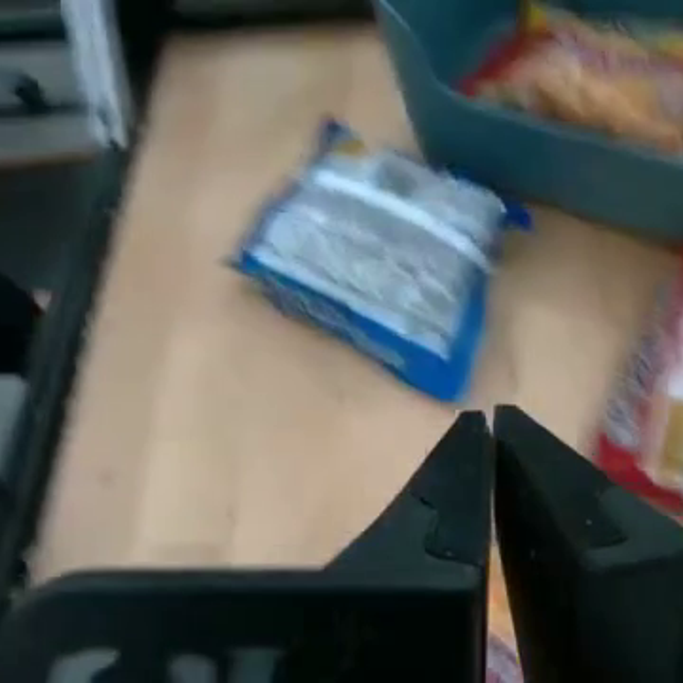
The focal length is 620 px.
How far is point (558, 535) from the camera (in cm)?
6.7
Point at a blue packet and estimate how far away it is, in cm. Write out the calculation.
Pixel: (369, 247)
Opposite edges: (272, 199), (484, 305)
Apparent span = sqrt((484 - 272)^2 + (305 - 199)^2) = 237 px
True span: about 12.8 cm
Distance from the camera = focal length * true span / apparent span = 620 * 12.8 / 237 = 33.5 cm
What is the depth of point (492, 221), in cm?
33.4
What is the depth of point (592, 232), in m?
0.355
